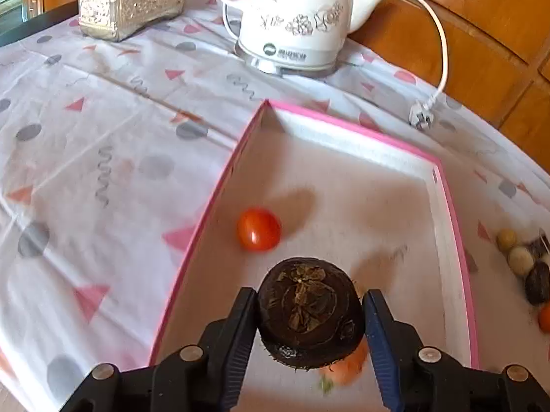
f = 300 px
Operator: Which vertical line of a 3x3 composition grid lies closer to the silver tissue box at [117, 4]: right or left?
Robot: left
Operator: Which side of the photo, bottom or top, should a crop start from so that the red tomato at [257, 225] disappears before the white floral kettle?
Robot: bottom
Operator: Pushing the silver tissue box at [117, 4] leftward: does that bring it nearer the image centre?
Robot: no
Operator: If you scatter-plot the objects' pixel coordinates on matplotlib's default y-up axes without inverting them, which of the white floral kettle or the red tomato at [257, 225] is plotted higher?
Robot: the red tomato
